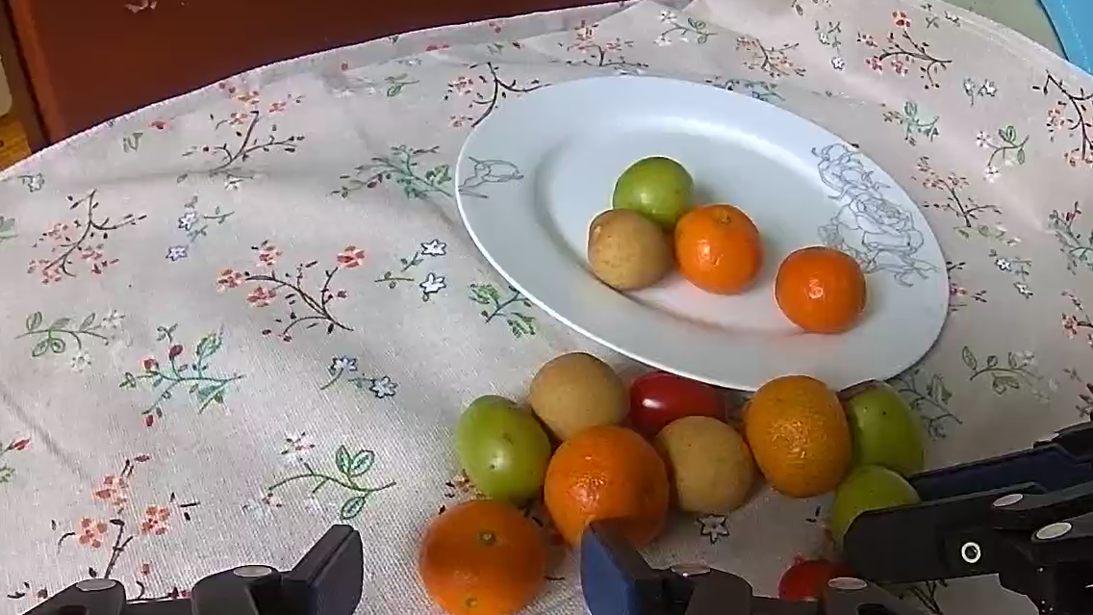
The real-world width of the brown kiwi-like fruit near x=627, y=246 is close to three centimetres.
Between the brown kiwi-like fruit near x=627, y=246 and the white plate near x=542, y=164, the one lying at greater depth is the white plate.
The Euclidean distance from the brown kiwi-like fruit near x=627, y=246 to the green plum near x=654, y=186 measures three centimetres.
